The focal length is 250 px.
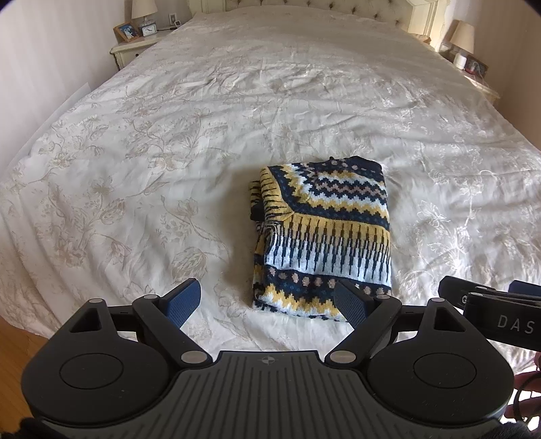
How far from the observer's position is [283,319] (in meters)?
0.38

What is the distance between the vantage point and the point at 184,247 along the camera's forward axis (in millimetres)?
424

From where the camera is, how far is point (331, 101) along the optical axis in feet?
2.35

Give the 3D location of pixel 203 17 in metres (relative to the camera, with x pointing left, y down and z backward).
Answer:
(0.494, -1.600, -1.385)

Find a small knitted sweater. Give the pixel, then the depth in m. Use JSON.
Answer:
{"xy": [322, 232], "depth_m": 0.410}

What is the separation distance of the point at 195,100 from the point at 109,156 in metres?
0.32

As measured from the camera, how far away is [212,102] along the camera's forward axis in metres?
0.69

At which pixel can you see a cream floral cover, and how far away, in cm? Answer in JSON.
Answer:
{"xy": [202, 134], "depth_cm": 60.3}

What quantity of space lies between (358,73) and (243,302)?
99.3 cm

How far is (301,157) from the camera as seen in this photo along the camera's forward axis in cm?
57.3

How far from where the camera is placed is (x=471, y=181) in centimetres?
51.9

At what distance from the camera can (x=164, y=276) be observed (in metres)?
0.40

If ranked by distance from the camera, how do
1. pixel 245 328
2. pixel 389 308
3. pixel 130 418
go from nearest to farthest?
pixel 130 418 < pixel 389 308 < pixel 245 328

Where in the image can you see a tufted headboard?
[304, 4]

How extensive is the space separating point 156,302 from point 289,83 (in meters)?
0.88

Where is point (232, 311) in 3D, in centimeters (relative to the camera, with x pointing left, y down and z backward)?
(5.7, 13.6, -37.8)

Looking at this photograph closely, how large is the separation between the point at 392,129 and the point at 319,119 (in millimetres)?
230

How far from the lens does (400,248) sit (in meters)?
0.44

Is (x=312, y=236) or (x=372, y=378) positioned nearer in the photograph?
(x=372, y=378)
